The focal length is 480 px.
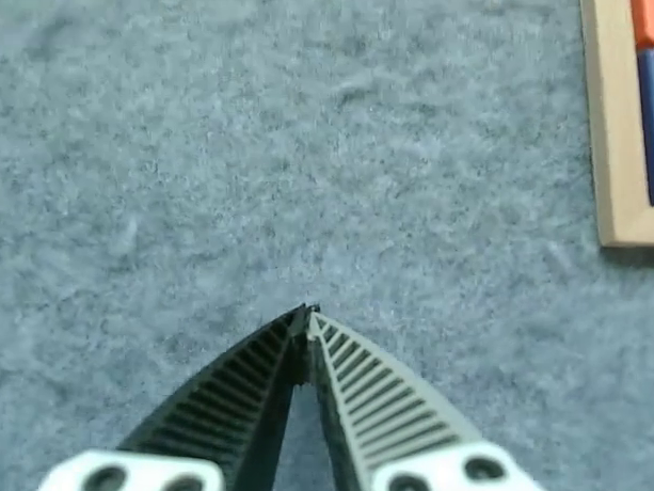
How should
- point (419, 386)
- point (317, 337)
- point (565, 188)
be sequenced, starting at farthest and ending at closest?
point (565, 188) > point (317, 337) > point (419, 386)

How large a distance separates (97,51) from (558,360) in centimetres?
16.8

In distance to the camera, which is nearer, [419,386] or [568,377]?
[419,386]

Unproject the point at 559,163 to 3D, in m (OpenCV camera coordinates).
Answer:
(0.067, -0.024, 0.140)

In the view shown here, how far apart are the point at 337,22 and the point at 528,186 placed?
0.253ft

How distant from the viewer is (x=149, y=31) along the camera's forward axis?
0.515ft

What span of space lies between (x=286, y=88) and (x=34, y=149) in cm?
8.2

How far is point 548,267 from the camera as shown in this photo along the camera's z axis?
0.135 m

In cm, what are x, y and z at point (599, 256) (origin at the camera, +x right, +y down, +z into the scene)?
(7.6, 0.3, 13.5)

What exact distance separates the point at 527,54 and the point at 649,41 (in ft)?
0.106

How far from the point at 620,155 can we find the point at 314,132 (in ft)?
0.287

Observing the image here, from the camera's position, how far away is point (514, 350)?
13.2 centimetres

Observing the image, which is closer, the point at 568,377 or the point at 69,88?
the point at 568,377

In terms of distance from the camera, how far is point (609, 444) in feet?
0.417

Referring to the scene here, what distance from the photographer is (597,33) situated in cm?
14.2

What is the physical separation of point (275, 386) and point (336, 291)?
0.139ft

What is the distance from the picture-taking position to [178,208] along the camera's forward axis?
14.6 cm

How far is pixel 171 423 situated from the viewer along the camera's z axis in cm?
8.7

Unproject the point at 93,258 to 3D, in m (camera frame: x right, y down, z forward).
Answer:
(-0.070, 0.004, 0.146)

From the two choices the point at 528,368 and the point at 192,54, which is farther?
the point at 192,54

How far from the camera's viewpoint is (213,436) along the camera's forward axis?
0.281ft

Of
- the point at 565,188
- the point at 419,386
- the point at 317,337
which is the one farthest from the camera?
the point at 565,188

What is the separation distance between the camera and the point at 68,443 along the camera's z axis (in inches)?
5.43
